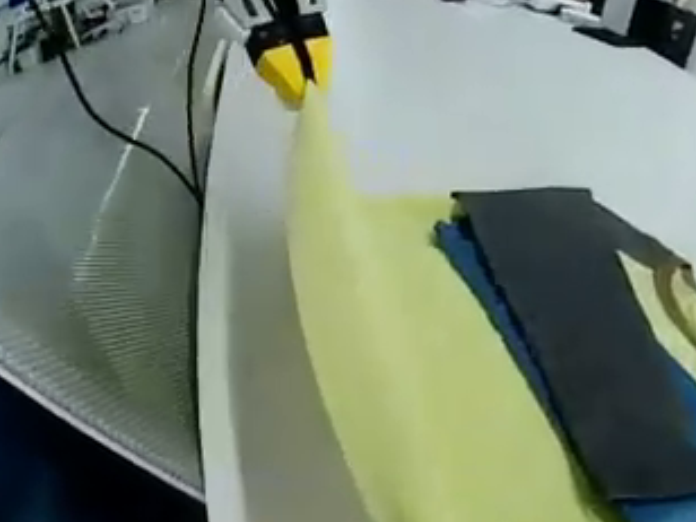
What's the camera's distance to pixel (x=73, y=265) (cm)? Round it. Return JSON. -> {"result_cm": 25}
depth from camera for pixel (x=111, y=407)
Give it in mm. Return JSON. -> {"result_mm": 209}
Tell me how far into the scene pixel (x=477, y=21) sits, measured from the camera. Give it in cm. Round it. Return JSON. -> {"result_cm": 107}
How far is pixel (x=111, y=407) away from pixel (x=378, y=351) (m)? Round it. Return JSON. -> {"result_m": 0.14}
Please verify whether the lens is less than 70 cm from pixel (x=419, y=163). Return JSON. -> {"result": true}
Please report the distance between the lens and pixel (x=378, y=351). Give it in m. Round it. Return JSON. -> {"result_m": 0.16}
